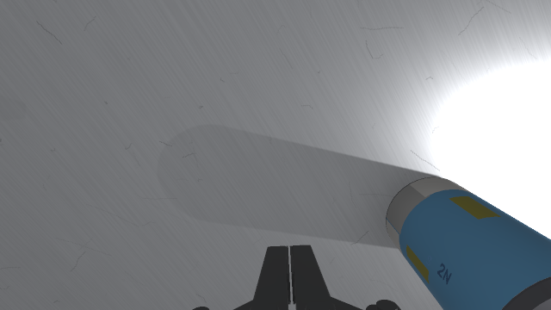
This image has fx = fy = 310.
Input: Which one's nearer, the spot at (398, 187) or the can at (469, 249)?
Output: Between the spot at (398, 187) and the can at (469, 249), the one that comes first in depth is the can at (469, 249).
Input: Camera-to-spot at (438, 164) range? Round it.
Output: Seen from the camera, the spot at (438, 164) lies at a depth of 23 centimetres.
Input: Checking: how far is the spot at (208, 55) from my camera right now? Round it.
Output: From where the picture was taken, the spot at (208, 55) is about 21 centimetres away.
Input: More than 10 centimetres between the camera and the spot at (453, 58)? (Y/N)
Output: Y.
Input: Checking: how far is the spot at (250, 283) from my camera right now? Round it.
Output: In this image, the depth of the spot at (250, 283) is roughly 26 centimetres.
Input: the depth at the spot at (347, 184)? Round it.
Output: The spot at (347, 184) sits 24 centimetres from the camera.
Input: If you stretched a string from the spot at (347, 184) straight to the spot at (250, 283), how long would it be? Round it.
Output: The actual distance between the spot at (347, 184) and the spot at (250, 283) is close to 11 centimetres.
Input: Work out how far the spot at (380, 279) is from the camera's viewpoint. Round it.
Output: Seen from the camera, the spot at (380, 279) lies at a depth of 26 centimetres.
